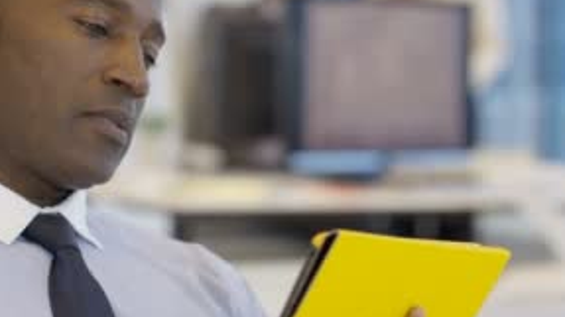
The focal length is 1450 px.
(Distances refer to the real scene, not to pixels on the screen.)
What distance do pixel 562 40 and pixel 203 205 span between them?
609cm

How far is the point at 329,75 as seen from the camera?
145 inches

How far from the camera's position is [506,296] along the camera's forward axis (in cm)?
350

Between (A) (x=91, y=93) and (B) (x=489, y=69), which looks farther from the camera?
(B) (x=489, y=69)

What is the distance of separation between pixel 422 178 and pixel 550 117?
17.8 ft

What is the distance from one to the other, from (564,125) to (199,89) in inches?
204

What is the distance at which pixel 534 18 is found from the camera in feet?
29.9

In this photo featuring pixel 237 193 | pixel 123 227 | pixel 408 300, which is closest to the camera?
pixel 408 300

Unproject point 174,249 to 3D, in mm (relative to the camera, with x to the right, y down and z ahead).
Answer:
(-107, 89, 1435)

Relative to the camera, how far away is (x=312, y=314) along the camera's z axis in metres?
1.05

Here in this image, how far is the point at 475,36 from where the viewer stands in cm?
493

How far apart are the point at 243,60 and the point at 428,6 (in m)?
0.60

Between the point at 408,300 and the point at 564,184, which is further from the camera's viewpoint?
the point at 564,184

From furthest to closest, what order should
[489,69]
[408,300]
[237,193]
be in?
[489,69] → [237,193] → [408,300]

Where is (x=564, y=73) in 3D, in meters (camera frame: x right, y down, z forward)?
(1.78, -0.53, 9.08)

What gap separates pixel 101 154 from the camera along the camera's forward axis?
1.25 m

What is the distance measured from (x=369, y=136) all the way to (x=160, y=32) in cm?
245

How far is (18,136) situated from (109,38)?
0.12 metres

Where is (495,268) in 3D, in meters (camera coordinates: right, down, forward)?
(0.17, 0.09, 1.16)

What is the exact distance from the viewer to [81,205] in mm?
1345

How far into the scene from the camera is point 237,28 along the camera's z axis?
13.5 feet

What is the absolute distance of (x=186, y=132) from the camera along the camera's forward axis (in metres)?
4.37

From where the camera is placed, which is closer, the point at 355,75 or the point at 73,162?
the point at 73,162
